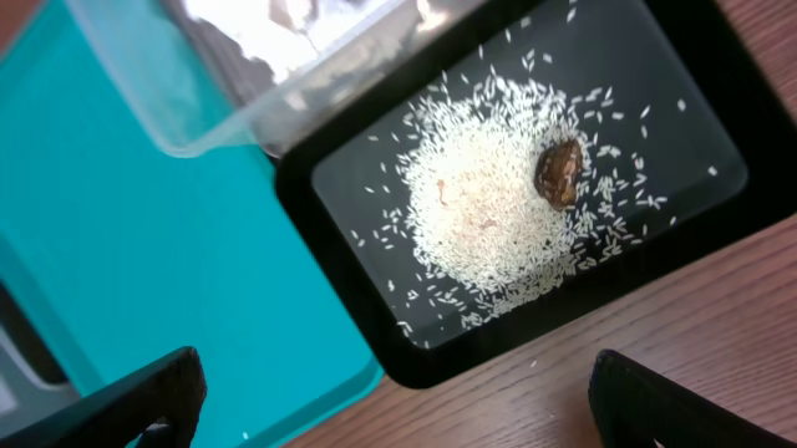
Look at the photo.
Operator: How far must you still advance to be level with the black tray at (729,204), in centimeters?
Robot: 15.6 cm.
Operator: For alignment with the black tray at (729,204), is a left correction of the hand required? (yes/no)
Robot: No.
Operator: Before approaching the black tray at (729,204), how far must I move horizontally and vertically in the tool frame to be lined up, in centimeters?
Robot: 20.2 cm to the right, then 2.0 cm down.
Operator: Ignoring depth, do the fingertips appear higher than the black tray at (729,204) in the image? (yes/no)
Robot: No.
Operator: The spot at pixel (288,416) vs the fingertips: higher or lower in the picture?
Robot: Lower.
